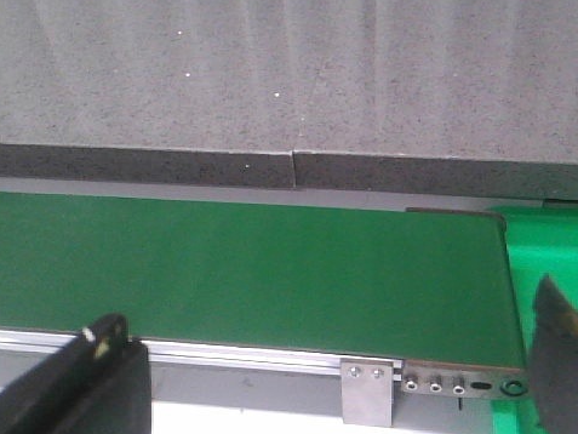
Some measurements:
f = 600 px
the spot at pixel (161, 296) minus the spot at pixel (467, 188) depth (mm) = -81
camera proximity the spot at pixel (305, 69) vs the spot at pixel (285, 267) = spot at pixel (285, 267)
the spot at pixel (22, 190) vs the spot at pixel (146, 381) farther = spot at pixel (22, 190)
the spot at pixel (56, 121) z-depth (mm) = 598
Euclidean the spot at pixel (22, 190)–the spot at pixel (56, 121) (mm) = 75
